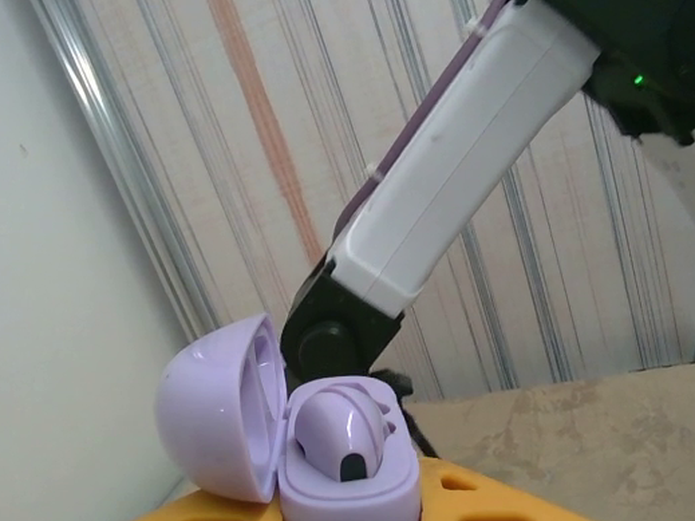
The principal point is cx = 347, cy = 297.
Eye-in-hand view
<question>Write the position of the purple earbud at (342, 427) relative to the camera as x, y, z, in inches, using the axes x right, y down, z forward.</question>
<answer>0.0, 0.7, 2.8</answer>
